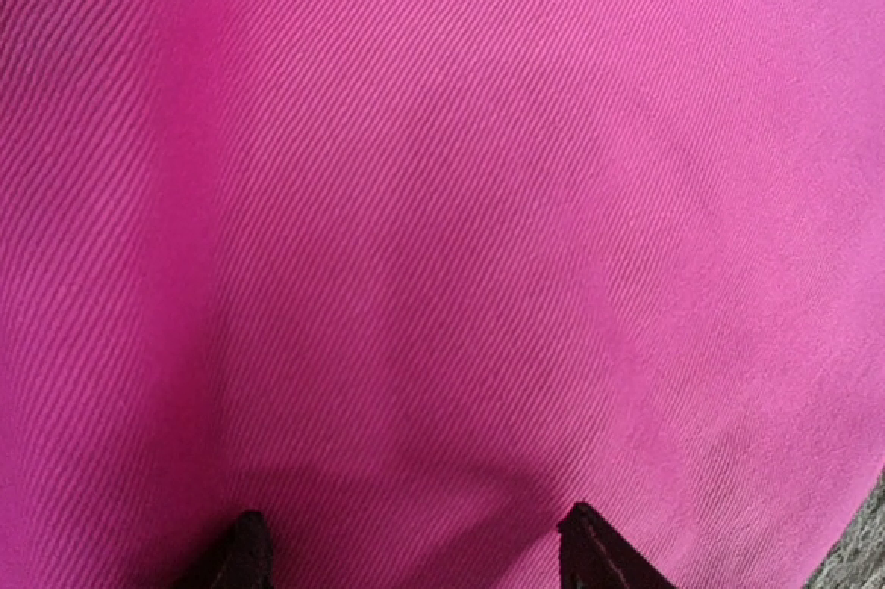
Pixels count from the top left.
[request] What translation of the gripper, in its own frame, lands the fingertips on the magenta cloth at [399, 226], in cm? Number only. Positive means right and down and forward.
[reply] [-0.4, -5.3, 2.9]
